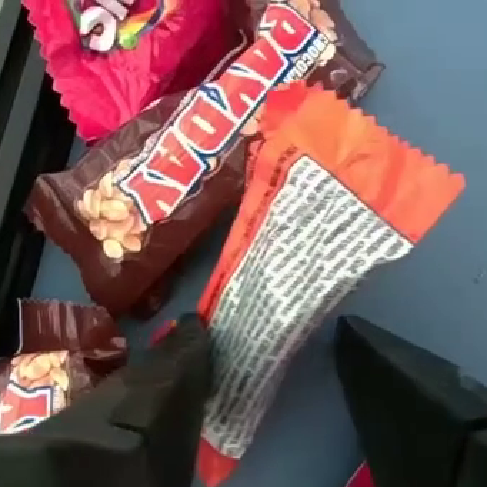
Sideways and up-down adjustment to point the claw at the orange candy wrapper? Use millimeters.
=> right: 8 mm and up: 40 mm
